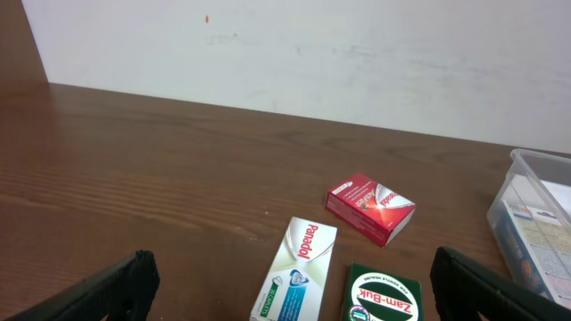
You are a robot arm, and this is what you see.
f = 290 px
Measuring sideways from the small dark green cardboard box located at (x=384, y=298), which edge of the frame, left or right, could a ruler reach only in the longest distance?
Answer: left
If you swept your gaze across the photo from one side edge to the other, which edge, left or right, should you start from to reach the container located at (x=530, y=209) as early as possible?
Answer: right
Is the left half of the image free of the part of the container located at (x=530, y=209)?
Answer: yes
